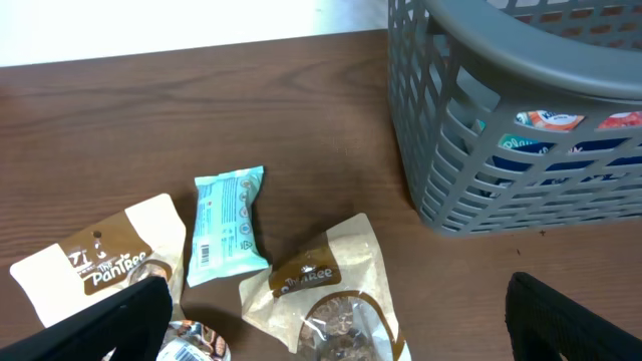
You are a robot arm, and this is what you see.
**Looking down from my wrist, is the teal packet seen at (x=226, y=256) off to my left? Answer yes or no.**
Yes.

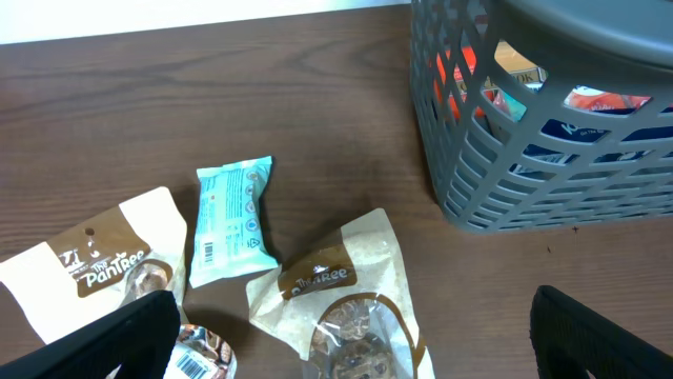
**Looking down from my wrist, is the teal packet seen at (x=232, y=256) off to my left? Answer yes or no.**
Yes.

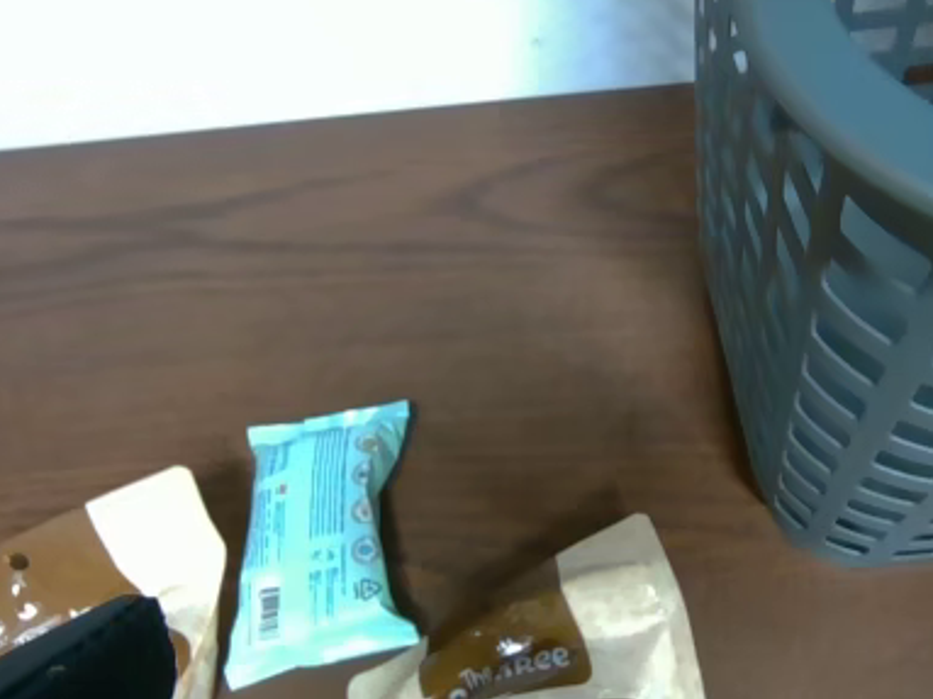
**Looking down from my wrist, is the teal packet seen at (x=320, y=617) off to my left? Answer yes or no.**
Yes.

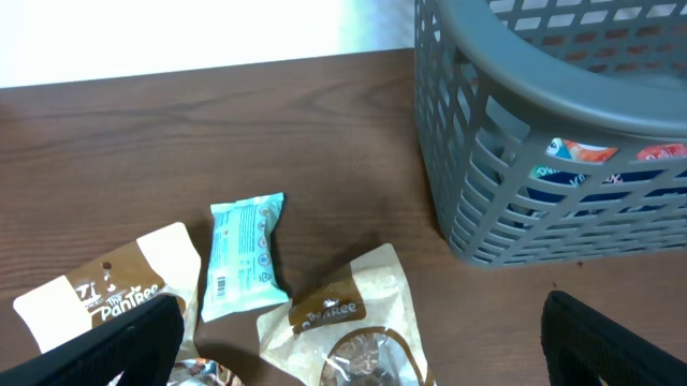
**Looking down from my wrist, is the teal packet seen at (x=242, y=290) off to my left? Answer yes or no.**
Yes.

